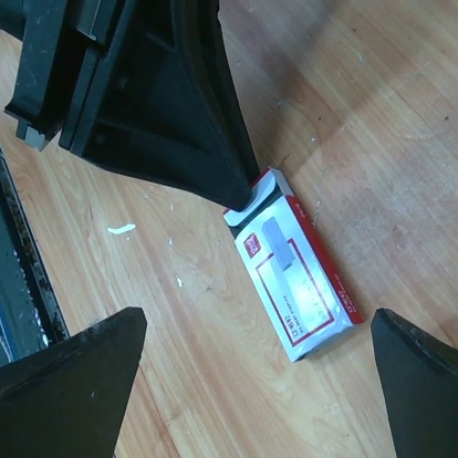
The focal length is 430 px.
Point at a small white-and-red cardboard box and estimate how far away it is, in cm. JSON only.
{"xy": [302, 292], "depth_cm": 19.4}
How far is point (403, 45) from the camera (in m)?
0.177
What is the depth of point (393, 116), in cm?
18.0
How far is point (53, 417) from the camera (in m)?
0.090
